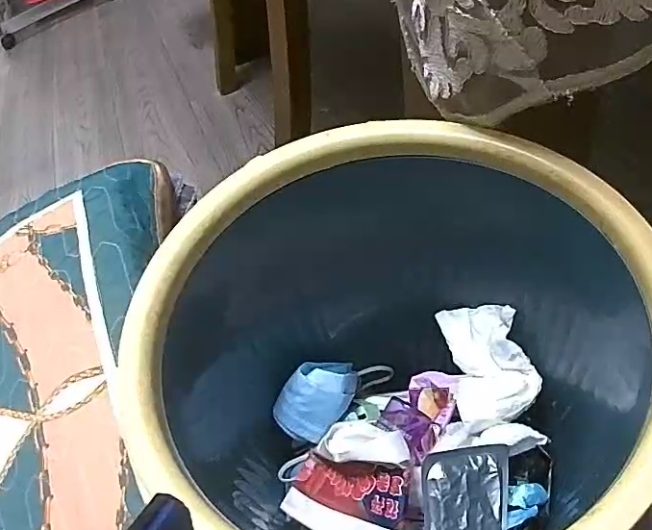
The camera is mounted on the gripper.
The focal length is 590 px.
<question>The surface at 80,329 is how far from the camera, in inches? Digits only.</question>
<answer>12.4</answer>
<question>distance camera the surface at 74,10
Answer in inches. Digits only.</question>
<answer>52.7</answer>
<question>What is the depth value of the surface at 324,240, in inches? Digits only.</question>
<answer>14.1</answer>
<question>Can you estimate how far the surface at 74,10 is from the surface at 117,266, in inches? Digits only.</question>
<answer>51.8</answer>
